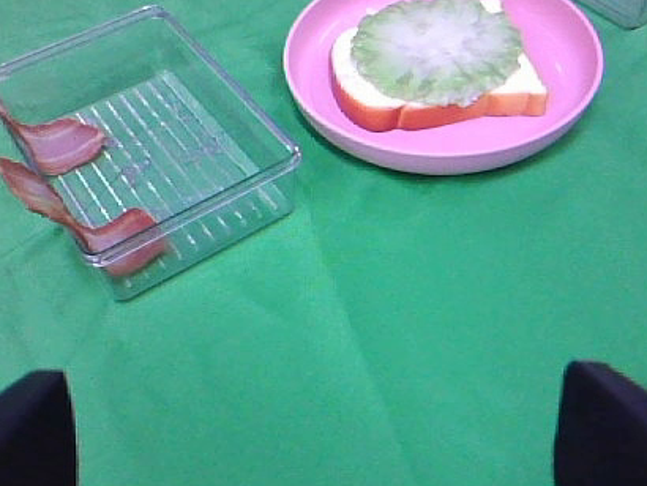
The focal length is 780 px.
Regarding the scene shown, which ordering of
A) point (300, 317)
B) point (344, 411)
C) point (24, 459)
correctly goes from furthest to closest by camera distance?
point (300, 317)
point (344, 411)
point (24, 459)

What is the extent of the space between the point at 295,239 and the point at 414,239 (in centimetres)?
7.0

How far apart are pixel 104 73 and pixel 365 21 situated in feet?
0.618

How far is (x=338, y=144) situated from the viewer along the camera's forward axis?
0.494m

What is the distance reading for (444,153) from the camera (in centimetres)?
46.6

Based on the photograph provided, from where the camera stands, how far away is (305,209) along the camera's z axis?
479 millimetres

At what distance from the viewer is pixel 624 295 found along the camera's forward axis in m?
0.429

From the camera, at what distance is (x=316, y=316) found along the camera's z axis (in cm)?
43.0

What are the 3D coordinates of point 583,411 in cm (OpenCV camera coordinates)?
(3.7, 2.4, 11.2)

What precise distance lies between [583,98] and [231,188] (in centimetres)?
23.1

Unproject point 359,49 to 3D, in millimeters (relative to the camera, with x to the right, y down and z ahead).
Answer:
(24, -133, 531)

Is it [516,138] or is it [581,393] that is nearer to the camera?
[581,393]

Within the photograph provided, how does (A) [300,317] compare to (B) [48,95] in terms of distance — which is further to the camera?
(B) [48,95]

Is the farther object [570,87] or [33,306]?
[570,87]

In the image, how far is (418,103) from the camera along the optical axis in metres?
0.500

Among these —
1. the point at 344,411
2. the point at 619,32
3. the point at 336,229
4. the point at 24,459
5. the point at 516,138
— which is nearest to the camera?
the point at 24,459

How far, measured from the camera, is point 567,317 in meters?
0.422

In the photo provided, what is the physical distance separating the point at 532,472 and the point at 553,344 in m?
0.072

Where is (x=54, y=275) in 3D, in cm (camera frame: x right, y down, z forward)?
(-15.8, 1.9, 45.7)

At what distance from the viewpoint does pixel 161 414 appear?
1.305ft

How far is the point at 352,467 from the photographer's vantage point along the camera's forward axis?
1.235ft

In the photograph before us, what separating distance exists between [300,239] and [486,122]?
152mm

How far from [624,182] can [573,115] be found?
0.051 m
